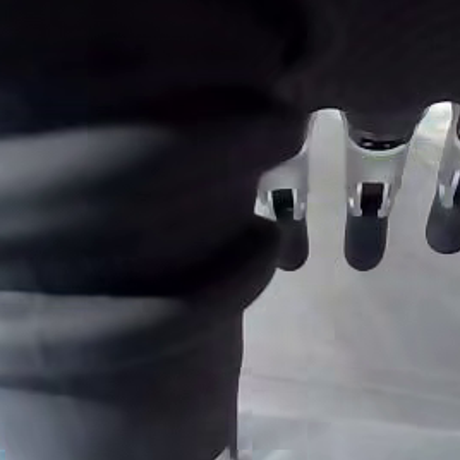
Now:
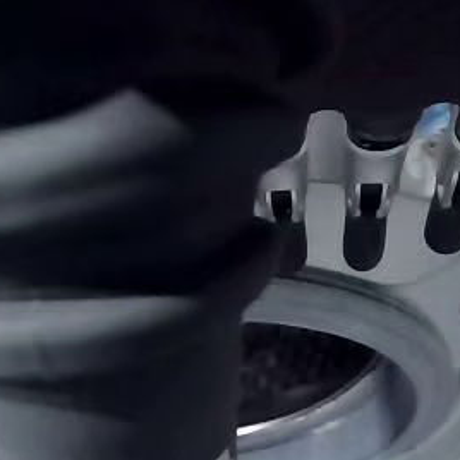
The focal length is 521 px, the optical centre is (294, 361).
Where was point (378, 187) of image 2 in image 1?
on the gripper
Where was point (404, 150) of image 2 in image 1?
on the gripper
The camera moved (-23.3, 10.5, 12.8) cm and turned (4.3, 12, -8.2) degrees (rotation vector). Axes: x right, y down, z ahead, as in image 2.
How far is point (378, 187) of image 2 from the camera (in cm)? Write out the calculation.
In image 1: it moves with the camera, so can't triangulate
Depth ≈ 13.5 cm
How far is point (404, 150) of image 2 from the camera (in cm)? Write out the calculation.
In image 1: it moves with the camera, so can't triangulate
Depth ≈ 12.0 cm
